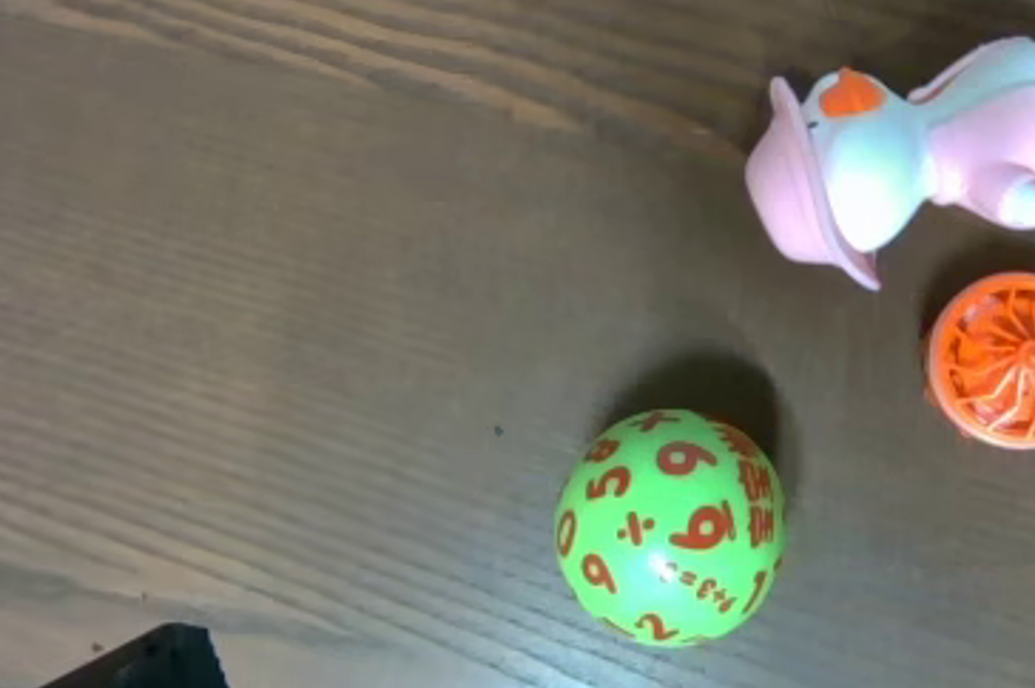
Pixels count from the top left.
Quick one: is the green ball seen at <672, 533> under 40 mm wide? no
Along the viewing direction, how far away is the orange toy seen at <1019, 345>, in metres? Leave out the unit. 0.270
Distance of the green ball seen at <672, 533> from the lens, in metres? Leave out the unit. 0.235
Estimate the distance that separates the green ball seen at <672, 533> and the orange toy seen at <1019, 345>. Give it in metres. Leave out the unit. 0.119
